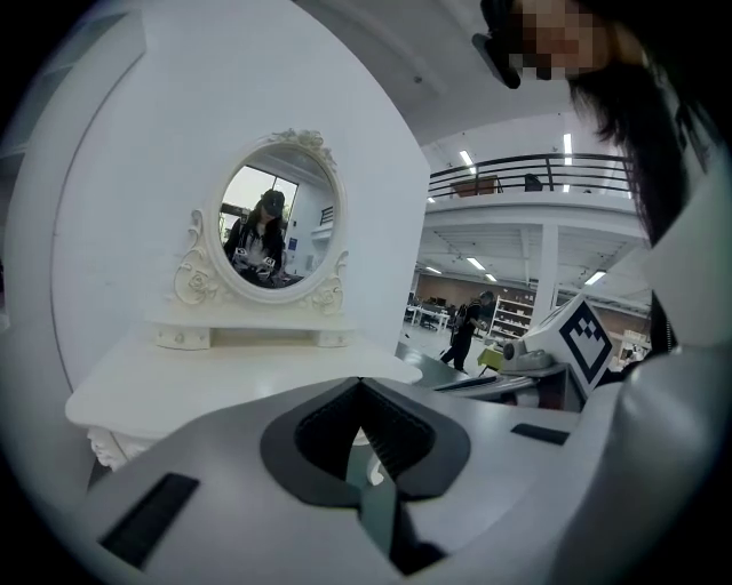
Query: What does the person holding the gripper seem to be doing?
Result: Recording a gripper demonstration, it seems
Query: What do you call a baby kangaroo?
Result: A joey
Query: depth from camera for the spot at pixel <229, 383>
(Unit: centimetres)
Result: 31.6 centimeters.
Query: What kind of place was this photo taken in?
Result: A large indoor workspace with an upper level
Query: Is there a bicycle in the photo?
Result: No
